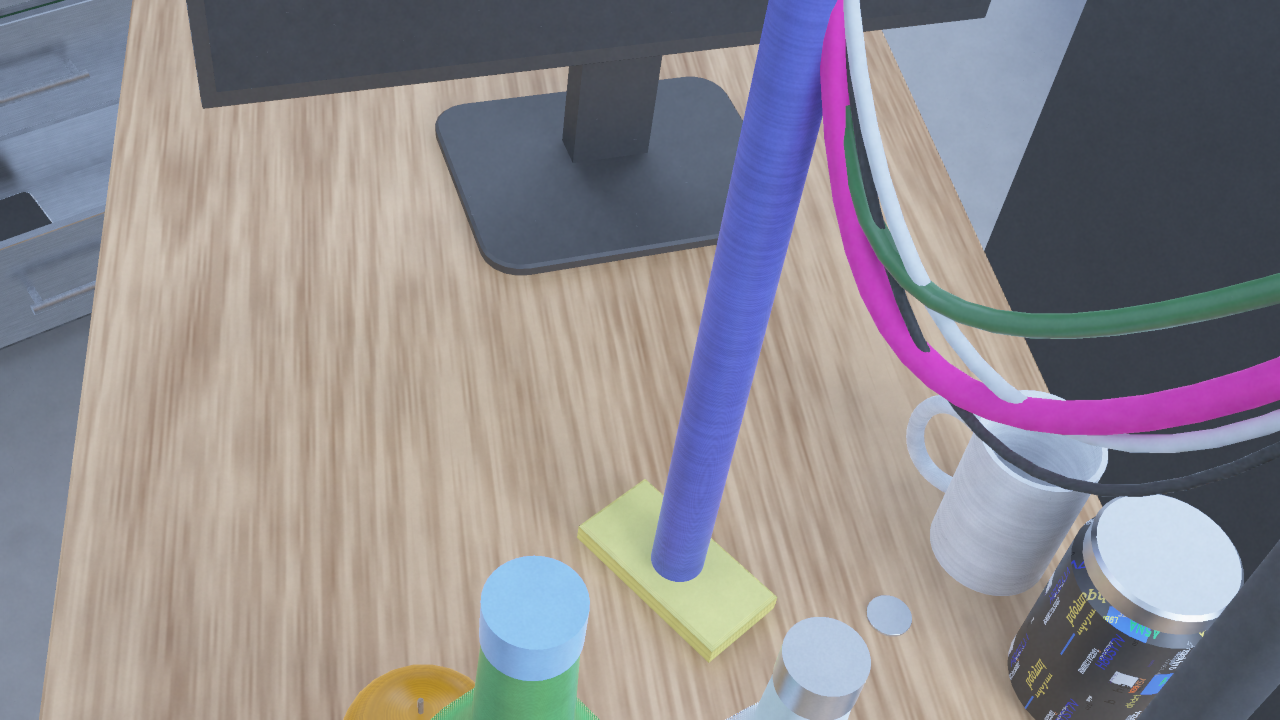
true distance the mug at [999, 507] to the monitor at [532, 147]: 421 millimeters
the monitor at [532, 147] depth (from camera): 961 millimeters
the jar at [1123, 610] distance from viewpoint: 632 millimeters
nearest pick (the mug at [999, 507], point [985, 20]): the mug at [999, 507]
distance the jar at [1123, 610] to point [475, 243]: 467 millimeters
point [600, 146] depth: 952 millimeters
